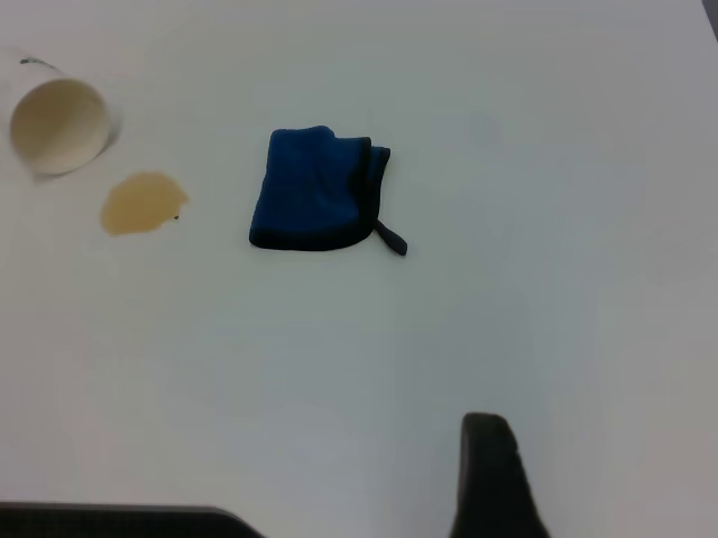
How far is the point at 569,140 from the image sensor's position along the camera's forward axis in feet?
2.02

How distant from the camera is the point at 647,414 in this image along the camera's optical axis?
0.48 m

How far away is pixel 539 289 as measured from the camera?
1.765 ft

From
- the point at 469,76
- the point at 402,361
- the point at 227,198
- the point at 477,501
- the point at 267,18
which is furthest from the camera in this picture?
the point at 267,18

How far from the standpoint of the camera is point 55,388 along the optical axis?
512mm

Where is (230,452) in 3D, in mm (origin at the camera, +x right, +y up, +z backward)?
(-86, -125, -480)

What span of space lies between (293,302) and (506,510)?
1.488ft

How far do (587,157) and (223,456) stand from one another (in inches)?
15.64

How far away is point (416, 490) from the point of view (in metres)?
0.46

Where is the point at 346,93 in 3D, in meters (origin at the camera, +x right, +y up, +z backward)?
(-0.007, 0.176, -0.661)

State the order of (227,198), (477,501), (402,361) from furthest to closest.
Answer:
(227,198) → (402,361) → (477,501)

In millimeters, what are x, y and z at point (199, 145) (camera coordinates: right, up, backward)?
(-142, 120, -634)

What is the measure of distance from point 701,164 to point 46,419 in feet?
1.87

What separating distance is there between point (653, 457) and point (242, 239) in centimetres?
35.1

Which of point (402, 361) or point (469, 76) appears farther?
point (469, 76)

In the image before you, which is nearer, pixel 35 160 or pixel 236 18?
pixel 35 160

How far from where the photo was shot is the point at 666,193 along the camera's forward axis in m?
0.58

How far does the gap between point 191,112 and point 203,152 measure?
54 millimetres

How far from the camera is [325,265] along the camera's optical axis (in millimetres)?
559

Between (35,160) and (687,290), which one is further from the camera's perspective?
(35,160)

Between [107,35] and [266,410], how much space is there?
18.09 inches

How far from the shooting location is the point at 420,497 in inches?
18.03

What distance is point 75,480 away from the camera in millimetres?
475
